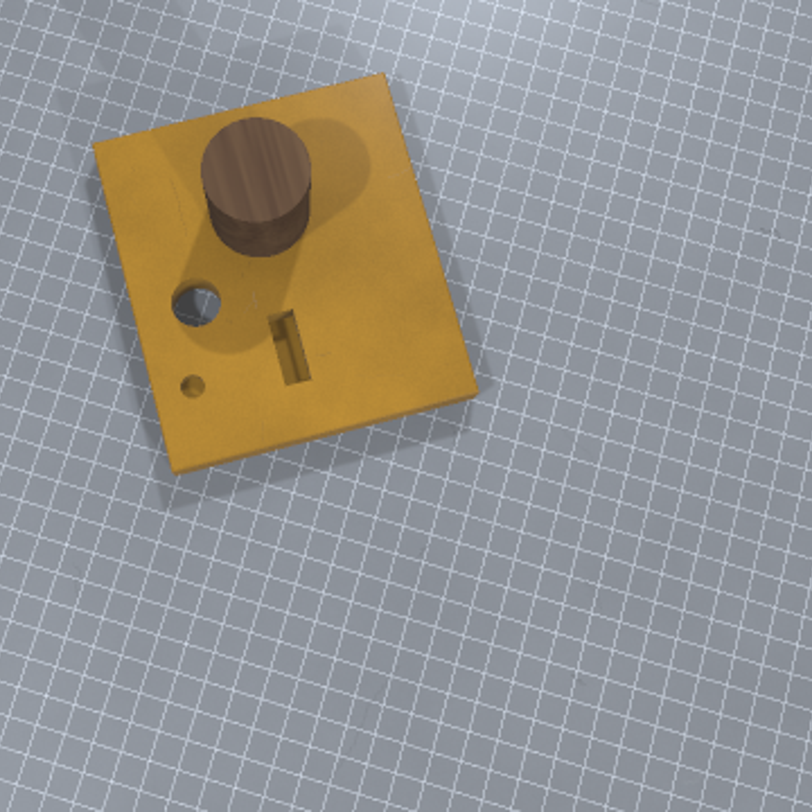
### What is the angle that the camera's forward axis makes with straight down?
roughly 12°

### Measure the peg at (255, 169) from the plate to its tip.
roughly 3.1 cm

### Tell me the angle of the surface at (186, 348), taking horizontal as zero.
roughly 0°

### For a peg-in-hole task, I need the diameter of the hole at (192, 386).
roughly 0.7 cm

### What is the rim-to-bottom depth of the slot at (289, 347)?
roughly 0.8 cm

